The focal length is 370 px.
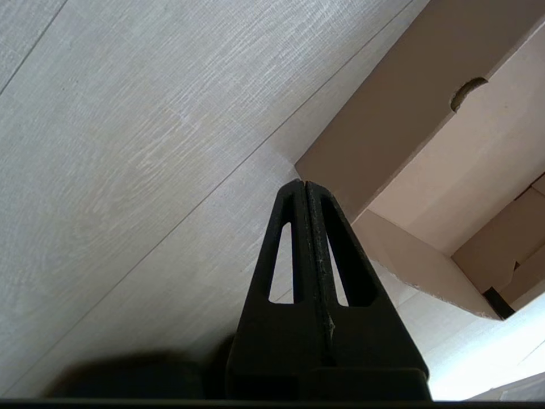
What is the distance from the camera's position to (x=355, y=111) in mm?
342

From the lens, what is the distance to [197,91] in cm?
32.4

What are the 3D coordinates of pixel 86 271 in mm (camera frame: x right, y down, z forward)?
(-210, 75, 411)

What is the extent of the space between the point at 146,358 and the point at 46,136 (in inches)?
13.91

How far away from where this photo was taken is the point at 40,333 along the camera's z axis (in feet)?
1.486

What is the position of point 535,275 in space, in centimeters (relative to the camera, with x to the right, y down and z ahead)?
(30.1, 8.1, 41.7)

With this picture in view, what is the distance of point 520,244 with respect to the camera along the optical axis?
0.443 meters

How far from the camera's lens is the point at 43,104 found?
30.4cm

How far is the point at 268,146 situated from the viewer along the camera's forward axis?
1.213 ft

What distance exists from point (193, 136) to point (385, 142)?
0.569ft

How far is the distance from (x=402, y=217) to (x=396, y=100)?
18.5 centimetres

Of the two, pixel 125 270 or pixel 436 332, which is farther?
pixel 436 332

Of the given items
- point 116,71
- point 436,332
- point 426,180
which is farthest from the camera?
point 436,332

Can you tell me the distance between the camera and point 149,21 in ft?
0.941

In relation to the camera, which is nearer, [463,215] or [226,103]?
[226,103]

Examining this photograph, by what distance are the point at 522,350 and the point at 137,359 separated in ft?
2.365

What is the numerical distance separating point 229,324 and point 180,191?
0.237 meters

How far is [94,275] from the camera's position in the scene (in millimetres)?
417

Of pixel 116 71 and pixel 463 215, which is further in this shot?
pixel 463 215

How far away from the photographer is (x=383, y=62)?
1.105 ft

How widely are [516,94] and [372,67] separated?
164 mm

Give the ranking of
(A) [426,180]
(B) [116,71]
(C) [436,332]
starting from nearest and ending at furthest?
(B) [116,71]
(A) [426,180]
(C) [436,332]

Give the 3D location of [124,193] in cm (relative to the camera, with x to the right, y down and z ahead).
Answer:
(-14.8, -1.0, 36.6)
